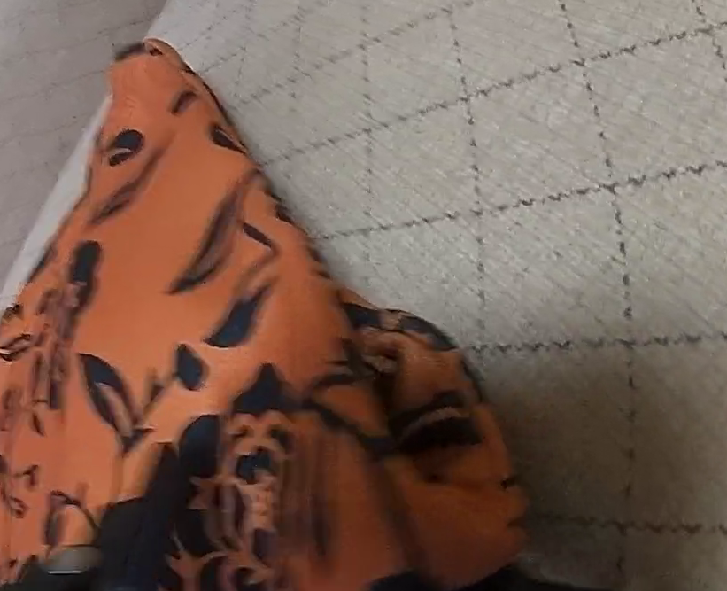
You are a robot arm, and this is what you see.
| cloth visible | true |
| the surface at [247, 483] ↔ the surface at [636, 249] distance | 95 mm |
